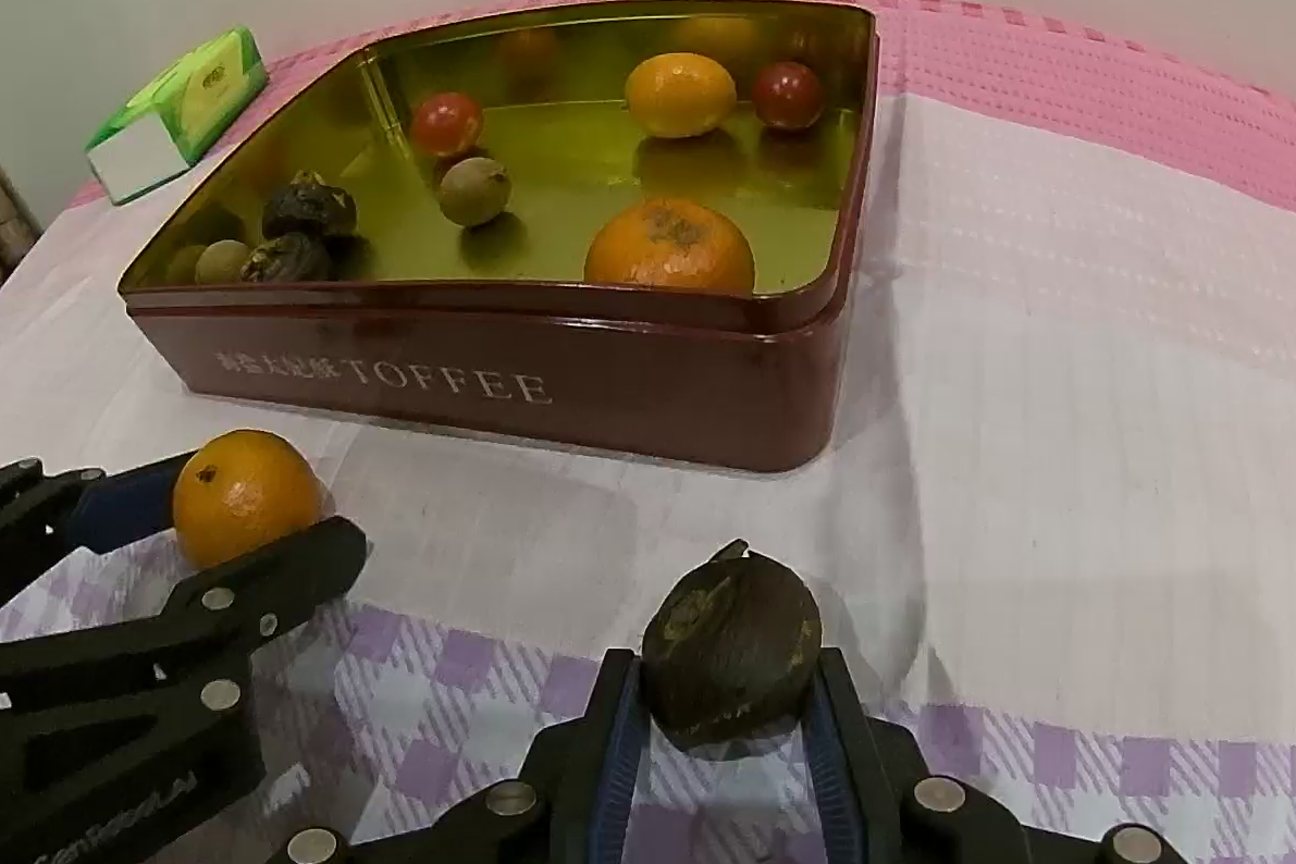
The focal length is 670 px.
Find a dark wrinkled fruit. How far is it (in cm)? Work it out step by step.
Pixel: (728, 651)
Endpoints: (649, 705), (812, 596)
Span in pixels = sqrt((812 - 649)^2 + (705 - 596)^2) = 196 px
Physical span ≈ 3.4 cm
Depth = focal length * physical span / span in pixels = 670 * 3.4 / 196 = 11.6 cm
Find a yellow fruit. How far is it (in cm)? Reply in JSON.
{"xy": [680, 96], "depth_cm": 20.7}
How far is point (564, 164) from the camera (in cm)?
22.7
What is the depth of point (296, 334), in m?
0.143
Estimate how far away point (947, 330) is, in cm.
17.1
